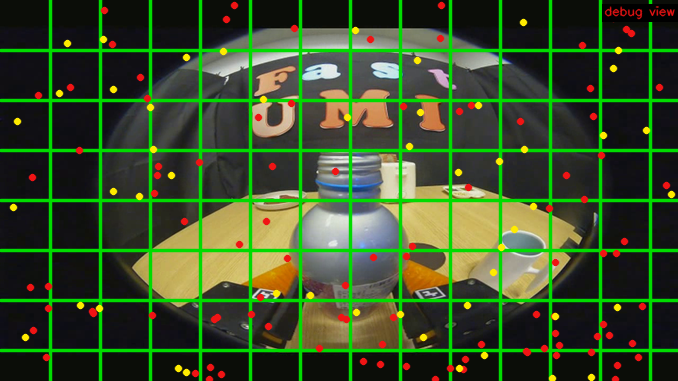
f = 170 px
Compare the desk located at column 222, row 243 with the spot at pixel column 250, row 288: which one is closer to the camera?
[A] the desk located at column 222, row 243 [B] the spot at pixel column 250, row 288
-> B
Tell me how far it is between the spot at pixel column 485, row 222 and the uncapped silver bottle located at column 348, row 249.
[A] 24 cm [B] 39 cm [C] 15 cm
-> B
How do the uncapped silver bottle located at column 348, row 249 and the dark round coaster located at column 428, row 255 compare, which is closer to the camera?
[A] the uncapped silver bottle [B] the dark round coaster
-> A
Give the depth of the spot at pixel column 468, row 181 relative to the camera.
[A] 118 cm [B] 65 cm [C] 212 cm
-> B
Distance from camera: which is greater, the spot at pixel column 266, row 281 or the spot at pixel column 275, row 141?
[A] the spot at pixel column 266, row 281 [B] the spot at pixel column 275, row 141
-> B
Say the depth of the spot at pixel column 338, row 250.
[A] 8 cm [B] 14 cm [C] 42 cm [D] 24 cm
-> A
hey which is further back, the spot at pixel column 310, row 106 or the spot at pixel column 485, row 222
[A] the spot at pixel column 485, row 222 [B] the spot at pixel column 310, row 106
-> B
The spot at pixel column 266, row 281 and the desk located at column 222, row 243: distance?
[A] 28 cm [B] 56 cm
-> A
